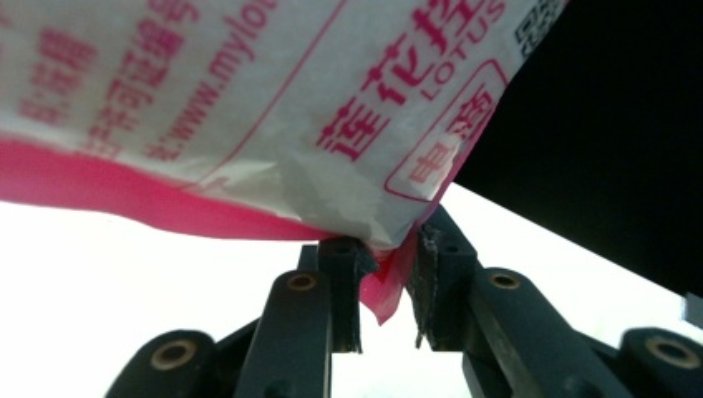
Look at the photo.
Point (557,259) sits 27.3cm from the camera.
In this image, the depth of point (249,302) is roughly 16.3cm.
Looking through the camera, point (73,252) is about 16.1cm away.
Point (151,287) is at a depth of 15.5cm.
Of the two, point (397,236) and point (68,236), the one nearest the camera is point (397,236).
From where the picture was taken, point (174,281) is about 16.2cm away.
